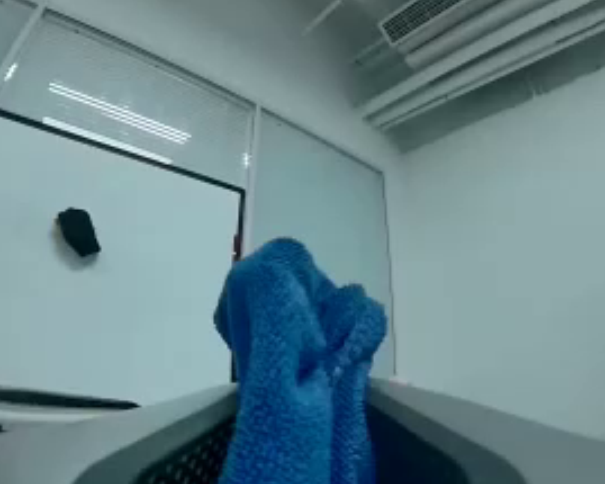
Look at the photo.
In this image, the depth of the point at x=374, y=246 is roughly 2.00 m.
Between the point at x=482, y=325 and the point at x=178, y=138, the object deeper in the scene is the point at x=482, y=325.
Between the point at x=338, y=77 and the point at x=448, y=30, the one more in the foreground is the point at x=448, y=30.
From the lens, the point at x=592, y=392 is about 1.24 m away.
